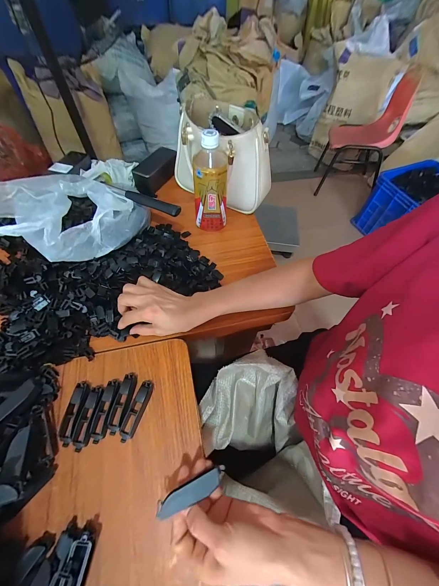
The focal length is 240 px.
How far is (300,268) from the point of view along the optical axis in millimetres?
368

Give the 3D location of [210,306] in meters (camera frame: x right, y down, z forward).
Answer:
(-0.014, 0.020, 0.361)

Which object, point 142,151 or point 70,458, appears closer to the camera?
point 70,458

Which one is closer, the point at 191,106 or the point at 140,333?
the point at 140,333

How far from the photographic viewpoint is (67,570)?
0.23m

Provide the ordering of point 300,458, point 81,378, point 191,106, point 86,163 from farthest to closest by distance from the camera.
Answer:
point 86,163, point 191,106, point 300,458, point 81,378

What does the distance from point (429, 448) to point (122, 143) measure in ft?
6.46

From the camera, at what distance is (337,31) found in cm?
141.8

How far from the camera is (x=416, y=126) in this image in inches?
53.76

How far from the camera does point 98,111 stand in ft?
4.08

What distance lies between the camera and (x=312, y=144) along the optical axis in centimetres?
169.4

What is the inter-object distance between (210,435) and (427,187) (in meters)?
1.47

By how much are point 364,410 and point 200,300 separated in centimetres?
24.3

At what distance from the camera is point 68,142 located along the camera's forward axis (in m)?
1.12

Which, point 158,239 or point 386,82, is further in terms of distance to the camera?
point 386,82

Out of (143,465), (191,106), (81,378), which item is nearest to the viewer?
(143,465)

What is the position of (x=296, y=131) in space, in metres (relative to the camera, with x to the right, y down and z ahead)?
(0.578, -1.205, 1.763)

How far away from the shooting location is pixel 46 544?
25.7cm

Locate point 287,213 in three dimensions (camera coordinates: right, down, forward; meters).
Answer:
(0.370, -0.434, 1.289)

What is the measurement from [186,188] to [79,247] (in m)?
0.31

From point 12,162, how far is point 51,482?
1.59 m

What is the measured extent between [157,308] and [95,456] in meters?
0.20

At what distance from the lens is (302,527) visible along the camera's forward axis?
24.0 centimetres
